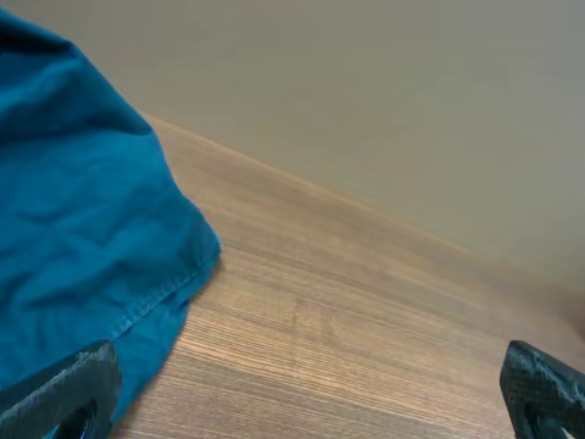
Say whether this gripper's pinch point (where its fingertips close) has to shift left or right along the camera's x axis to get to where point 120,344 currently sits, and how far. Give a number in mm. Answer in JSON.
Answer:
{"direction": "left", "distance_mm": 115}

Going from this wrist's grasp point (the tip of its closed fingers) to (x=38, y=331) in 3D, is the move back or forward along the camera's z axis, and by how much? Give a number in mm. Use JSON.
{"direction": "forward", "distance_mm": 138}

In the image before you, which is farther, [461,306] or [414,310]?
[461,306]

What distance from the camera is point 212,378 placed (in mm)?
280

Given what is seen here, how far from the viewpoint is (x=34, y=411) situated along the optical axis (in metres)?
0.070

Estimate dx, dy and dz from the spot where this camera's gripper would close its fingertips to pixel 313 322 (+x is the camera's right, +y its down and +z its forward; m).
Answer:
(0.016, 0.062, 0.274)

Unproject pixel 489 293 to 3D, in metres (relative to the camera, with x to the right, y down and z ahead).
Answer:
(0.299, 0.112, 0.582)

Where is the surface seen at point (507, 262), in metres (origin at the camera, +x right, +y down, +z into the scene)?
(0.401, 0.081, 0.713)

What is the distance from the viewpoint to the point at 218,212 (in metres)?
0.453

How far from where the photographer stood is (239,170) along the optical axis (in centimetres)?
56.2

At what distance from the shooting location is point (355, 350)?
0.362m

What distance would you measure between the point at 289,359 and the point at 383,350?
10.7 centimetres

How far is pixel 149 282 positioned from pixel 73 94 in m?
0.141

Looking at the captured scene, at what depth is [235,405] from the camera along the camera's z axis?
27.0 cm

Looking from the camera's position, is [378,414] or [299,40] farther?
[299,40]

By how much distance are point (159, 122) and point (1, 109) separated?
1.069 ft

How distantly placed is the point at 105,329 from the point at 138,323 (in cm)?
2.3

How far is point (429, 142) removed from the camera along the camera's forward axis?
595 millimetres

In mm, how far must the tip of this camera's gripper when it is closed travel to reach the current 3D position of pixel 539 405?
50

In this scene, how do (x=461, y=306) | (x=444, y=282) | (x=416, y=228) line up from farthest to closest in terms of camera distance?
(x=416, y=228) > (x=444, y=282) > (x=461, y=306)

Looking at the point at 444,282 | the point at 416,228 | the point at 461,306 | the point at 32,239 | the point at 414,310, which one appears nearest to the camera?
the point at 32,239

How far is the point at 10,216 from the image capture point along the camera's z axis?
10.17 inches

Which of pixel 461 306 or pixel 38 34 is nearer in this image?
pixel 38 34

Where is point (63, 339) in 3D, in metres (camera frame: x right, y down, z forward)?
(-0.134, 0.071, 0.239)

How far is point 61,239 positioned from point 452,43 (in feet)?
1.679

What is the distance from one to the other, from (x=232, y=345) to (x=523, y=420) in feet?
0.829

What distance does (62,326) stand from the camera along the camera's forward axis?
24.4cm
